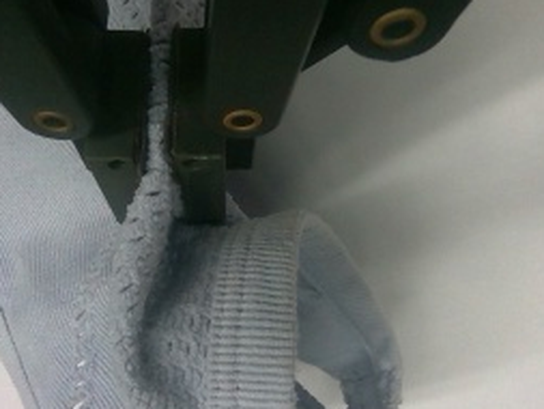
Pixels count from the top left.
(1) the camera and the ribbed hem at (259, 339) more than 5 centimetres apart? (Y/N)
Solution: Y
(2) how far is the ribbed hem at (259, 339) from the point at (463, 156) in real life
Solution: They're about 10.0 centimetres apart.
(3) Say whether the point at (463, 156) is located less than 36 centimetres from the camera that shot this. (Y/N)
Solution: Y
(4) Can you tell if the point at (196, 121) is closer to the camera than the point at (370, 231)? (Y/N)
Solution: Y
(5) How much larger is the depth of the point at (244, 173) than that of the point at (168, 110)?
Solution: My estimate is 8.3 centimetres.
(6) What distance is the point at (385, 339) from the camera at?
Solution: Somewhere near 15.1 centimetres.
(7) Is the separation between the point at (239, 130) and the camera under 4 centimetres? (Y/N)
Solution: N
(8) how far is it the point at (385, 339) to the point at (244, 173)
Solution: Best guess: 7.3 centimetres.
